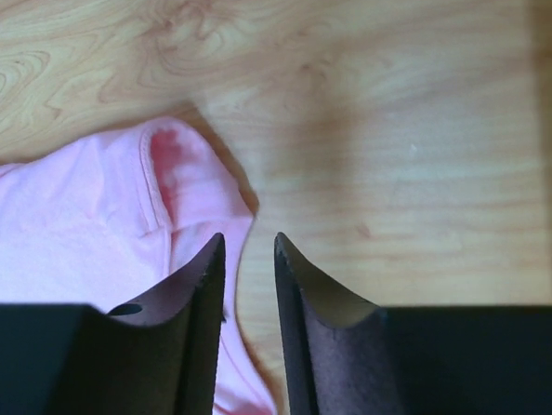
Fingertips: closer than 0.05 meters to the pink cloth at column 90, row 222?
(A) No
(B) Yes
A

